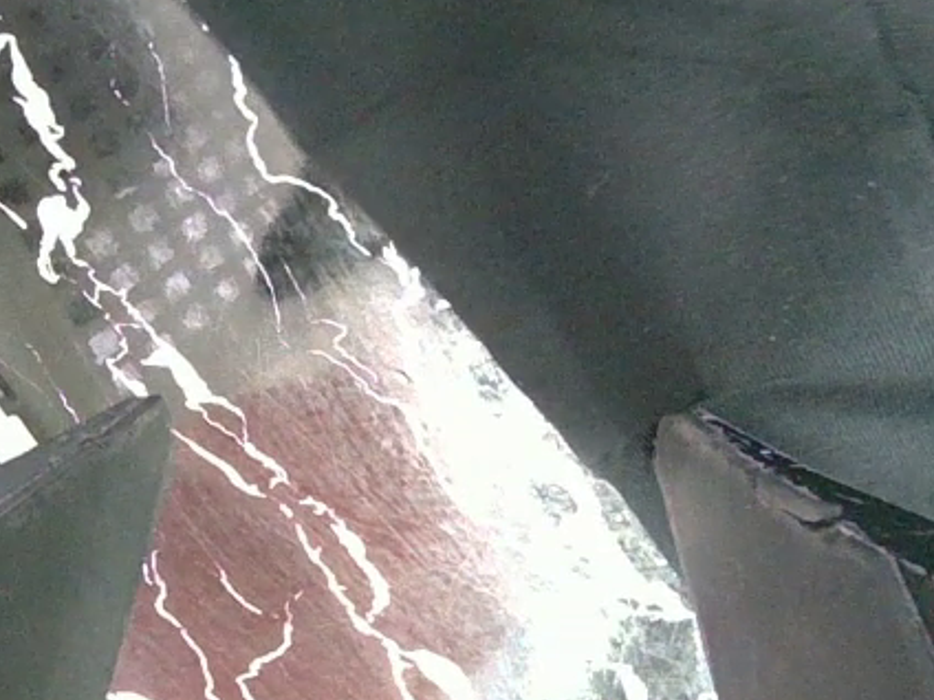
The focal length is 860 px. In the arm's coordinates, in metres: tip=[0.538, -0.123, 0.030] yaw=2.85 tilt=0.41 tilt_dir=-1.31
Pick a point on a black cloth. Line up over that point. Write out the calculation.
Black cloth: at (719, 75)
Where the gripper would land: (429, 373)
Error right in the image: about 0.041 m
Error up in the image: about 0.060 m
Image right, in the arm's axes = (cos(yaw), sin(yaw)) = (cos(2.85), sin(2.85)) = (-0.958, 0.287)
Image up, in the arm's axes = (-sin(yaw), cos(yaw)) = (-0.287, -0.958)
Move = error right * image right + error up * image up = 0.041 * (-0.958, 0.287) + 0.060 * (-0.287, -0.958) = (-0.056, -0.046) m
Goal = tip + move = (0.538, -0.123) + (-0.056, -0.046) = (0.482, -0.169) m
Distance to move = sqrt((-0.056)^2 + (-0.046)^2) = 0.072 m
Lined up already (within 0.02 m)? 0.072 >= 0.02, so no
